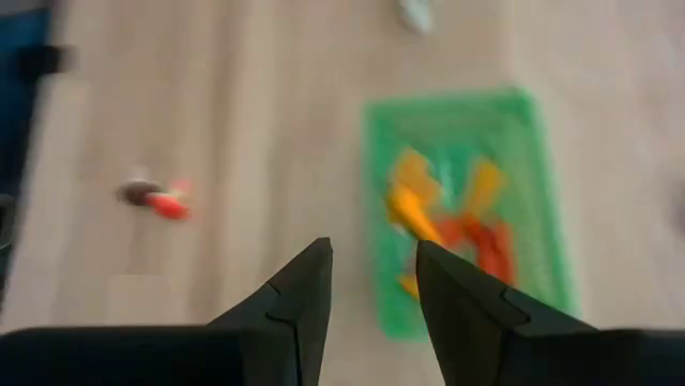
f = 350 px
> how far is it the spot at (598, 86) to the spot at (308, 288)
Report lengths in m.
0.319 m
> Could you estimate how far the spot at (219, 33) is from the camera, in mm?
318 mm
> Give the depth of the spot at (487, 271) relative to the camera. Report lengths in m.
0.248 m
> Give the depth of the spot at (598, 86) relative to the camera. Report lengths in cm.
28.2 cm
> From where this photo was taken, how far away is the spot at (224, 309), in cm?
27.0 cm
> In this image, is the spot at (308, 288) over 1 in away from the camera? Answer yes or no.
yes
